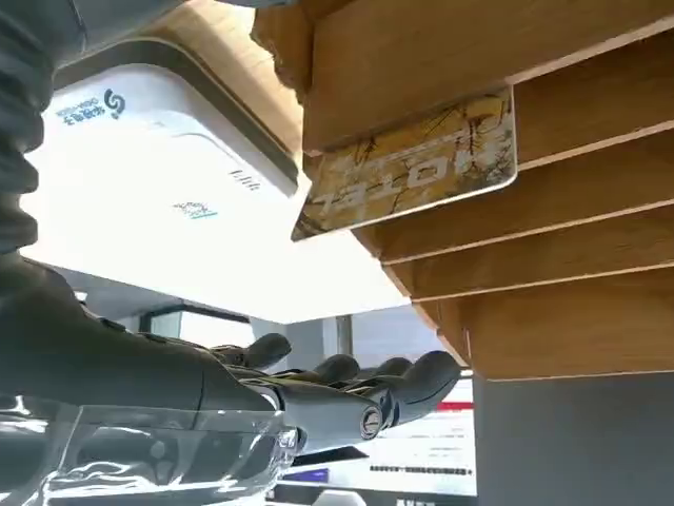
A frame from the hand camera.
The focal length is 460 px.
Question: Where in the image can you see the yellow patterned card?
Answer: (408, 162)

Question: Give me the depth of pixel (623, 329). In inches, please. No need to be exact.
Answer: 7 in

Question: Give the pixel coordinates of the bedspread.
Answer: not found

